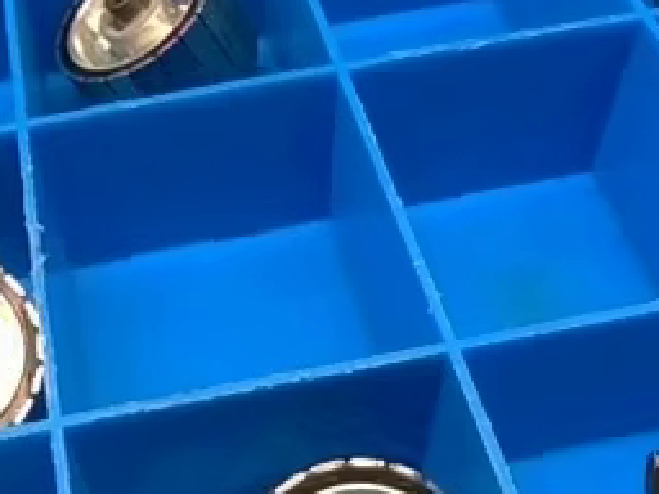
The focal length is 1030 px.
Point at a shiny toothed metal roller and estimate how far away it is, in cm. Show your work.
Location: (153, 27)
Edges: (60, 45), (232, 1)
Span in the image = sqrt((232 - 60)**2 + (45 - 1)**2) = 178 px
Real span ~ 3.6 cm
Depth = focal length * real span / span in the image = 1030 * 3.6 / 178 = 20.8 cm
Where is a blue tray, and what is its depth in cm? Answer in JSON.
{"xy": [518, 227], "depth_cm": 20.1}
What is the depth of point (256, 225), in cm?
20.1
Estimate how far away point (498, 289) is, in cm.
19.3
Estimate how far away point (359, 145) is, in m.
0.171
